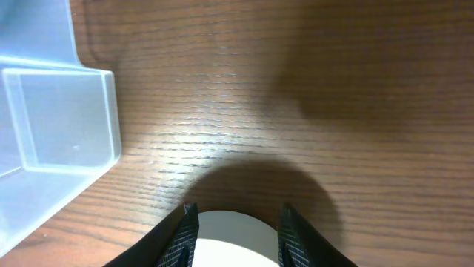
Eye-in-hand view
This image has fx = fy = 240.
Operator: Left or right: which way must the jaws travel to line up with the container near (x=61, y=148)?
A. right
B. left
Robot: B
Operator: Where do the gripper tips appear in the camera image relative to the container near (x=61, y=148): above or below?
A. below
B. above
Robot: A
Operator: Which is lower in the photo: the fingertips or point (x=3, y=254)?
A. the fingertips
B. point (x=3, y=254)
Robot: B
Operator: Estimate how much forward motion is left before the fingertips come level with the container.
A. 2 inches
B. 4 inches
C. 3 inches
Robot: C
